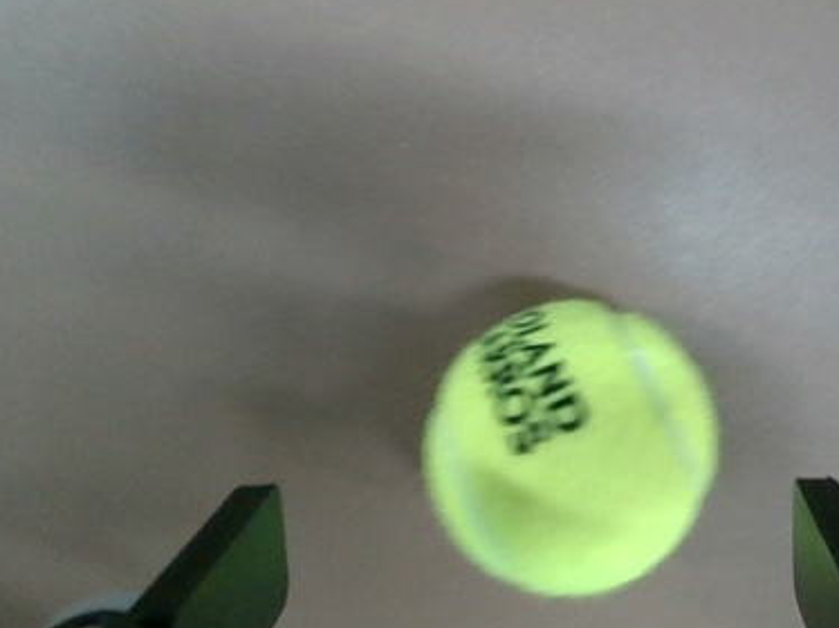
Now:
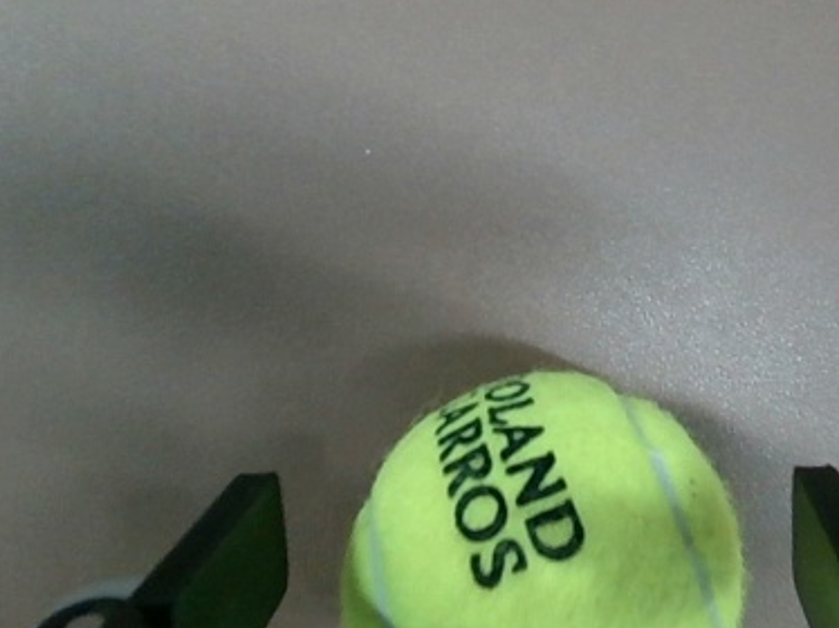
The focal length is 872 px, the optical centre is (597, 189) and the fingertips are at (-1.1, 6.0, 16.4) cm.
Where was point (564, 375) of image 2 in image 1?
[571, 302]
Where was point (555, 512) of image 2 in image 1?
[567, 399]
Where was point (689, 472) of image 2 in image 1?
[664, 363]
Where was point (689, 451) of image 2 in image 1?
[668, 347]
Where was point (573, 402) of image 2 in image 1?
[577, 322]
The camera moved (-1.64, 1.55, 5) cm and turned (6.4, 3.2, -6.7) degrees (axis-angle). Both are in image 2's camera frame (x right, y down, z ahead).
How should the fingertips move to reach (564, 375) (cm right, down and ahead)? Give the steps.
In image 1: (571, 302)
Lens distortion: small
Without the rotation = (571, 302) rotated by (-6.4, -3.2, 6.7) degrees = (502, 397)
Parallax in x = 502 - 564 = -62 px
Pixels from centre = 502 - 597 = -95 px
Depth = (focal length * move right - pixels from centre * move ahead) / parallax = (872 * (-1.64) - (-95) * 5) / (-62) = (-1430.08 - (-475)) / (-62) = -955.08 / (-62) = 15.4 cm
Right of the camera = (x - centre x) * depth / focal length = (564 - 597) * 15.4 / 872 = -0.6 cm
Down from the camera = (y - centre y) * depth / focal length = (375 - 189) * 15.4 / 872 = 3.3 cm
Offset = (right, down, depth) - fingertips = (-0.6, 3.3, 15.4) - (-1.1, 6.0, 16.4) = (0.5, -2.7, -1.0) cm
Between the fingers? no
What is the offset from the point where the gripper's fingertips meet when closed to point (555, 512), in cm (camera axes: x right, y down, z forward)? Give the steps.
In image 1: (567, 399)
Lens distortion: small
Without the rotation = (567, 399) rotated by (-6.4, -3.2, 6.7) degrees = (485, 498)
Parallax in x = 485 - 555 = -70 px
Pixels from centre = 485 - 597 = -112 px
Depth = (focal length * move right - pixels from centre * move ahead) / parallax = (872 * (-1.64) - (-112) * 5) / (-70) = (-1430.08 - (-560)) / (-70) = -870.08 / (-70) = 12.4 cm
Right of the camera = (x - centre x) * depth / focal length = (555 - 597) * 12.4 / 872 = -0.6 cm
Down from the camera = (y - centre y) * depth / focal length = (512 - 189) * 12.4 / 872 = 4.6 cm
Offset = (right, down, depth) - fingertips = (-0.6, 4.6, 12.4) - (-1.1, 6.0, 16.4) = (0.5, -1.4, -4.0) cm
Between the fingers? maybe
